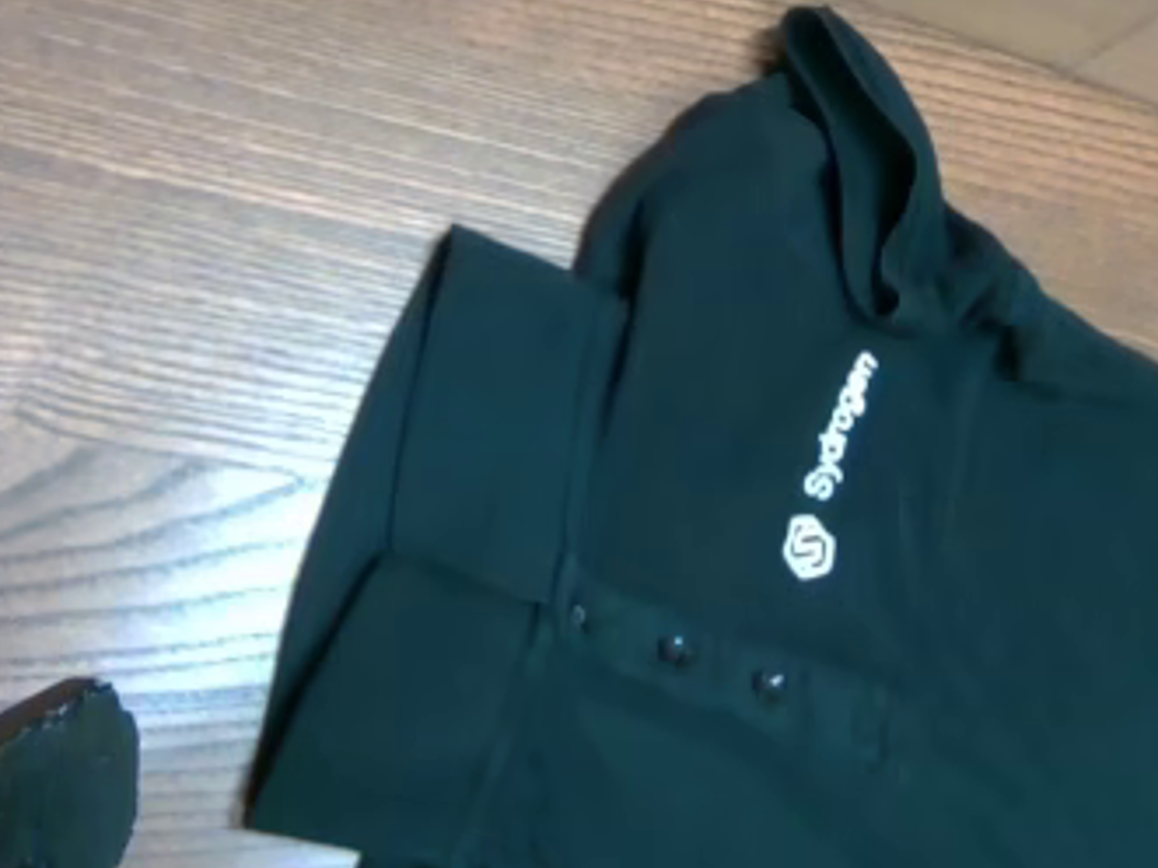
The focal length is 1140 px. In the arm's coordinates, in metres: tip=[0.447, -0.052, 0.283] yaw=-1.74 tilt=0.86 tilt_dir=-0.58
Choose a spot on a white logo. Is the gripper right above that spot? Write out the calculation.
White logo: pixel (809, 547)
Where the gripper would land: (276, 713)
Gap right in the picture: about 0.188 m
Gap up in the picture: about 0.062 m
Picture right, in the arm's axes = (cos(yaw), sin(yaw)) = (cos(-1.74), sin(-1.74)) = (-0.168, -0.986)
Picture up, in the arm's axes = (-sin(yaw), cos(yaw)) = (0.986, -0.168)
Move = gap right * picture right + gap up * picture up = 0.188 * (-0.168, -0.986) + 0.062 * (0.986, -0.168) = (0.030, -0.196) m
New position = tip + move = (0.447, -0.052) + (0.030, -0.196) = (0.477, -0.248) m
Distance to move = sqrt(0.030^2 + (-0.196)^2) = 0.198 m
Lined up (within 0.02 m)? 0.198 >= 0.02, so no
